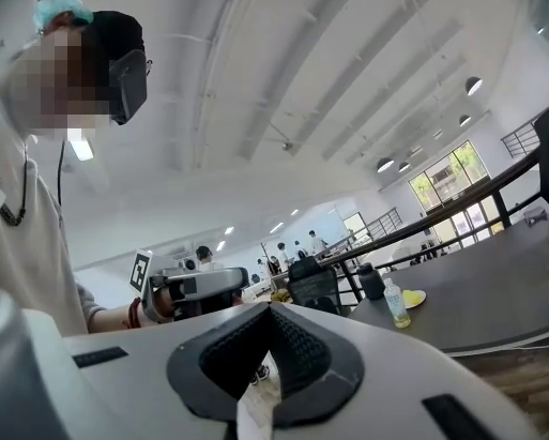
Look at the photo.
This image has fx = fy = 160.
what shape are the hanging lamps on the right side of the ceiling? they're dome shaped, like little bowls turned upside down.
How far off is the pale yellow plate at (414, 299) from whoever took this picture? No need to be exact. Roughly 35cm
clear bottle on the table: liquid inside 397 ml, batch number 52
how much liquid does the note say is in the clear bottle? it says there's 397 ml of liquid in it.
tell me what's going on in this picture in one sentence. a person in a light sweatshirt and dark headgear is holding a gripper device in a big white room, with a dark table to the right and other people in the background.
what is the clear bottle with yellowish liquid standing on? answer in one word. table
